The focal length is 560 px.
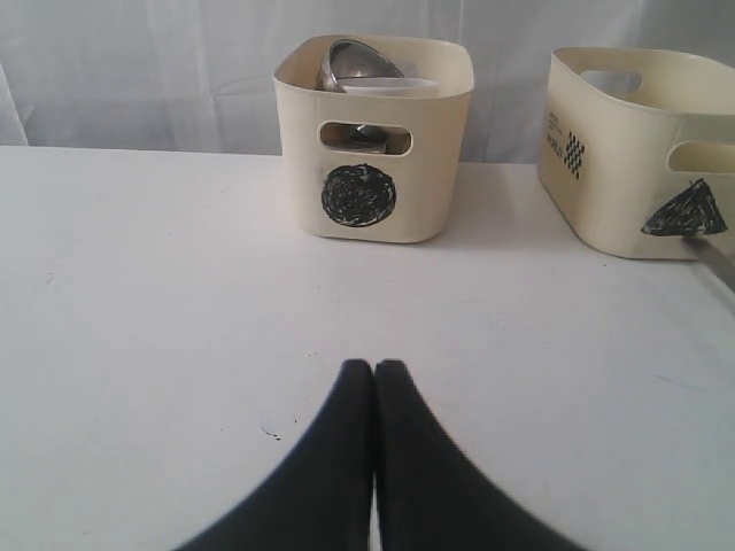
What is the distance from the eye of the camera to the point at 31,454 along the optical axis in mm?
348

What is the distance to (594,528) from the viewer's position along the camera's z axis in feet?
1.004

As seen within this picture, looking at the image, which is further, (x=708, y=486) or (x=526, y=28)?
(x=526, y=28)

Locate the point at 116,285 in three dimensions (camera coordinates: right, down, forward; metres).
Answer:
(-0.224, 0.031, 0.512)

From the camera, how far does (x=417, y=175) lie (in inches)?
21.63

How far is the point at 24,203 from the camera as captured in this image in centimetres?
64.8

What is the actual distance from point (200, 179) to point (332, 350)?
1.249 ft

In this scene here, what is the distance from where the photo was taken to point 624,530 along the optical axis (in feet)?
1.002

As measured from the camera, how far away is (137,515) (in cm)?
31.1

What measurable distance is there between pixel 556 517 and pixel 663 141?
1.143 feet

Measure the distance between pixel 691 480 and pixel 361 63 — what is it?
1.694 feet

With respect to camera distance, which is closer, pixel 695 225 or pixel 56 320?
pixel 56 320

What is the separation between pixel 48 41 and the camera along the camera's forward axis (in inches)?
32.77

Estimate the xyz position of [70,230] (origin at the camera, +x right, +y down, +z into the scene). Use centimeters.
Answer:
(-31.0, -2.1, 59.9)

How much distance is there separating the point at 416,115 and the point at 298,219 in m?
0.172

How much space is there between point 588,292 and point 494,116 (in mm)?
384

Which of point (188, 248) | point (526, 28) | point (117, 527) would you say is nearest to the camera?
point (117, 527)

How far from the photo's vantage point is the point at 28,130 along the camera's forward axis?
890 mm

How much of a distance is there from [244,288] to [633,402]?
0.324 m

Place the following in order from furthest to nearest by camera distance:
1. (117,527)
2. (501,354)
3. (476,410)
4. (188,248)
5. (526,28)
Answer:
1. (526,28)
2. (188,248)
3. (501,354)
4. (476,410)
5. (117,527)

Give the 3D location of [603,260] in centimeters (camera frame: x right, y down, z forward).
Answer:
(23.8, 1.0, 56.9)

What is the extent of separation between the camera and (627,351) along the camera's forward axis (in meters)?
0.446

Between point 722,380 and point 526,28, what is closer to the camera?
point 722,380
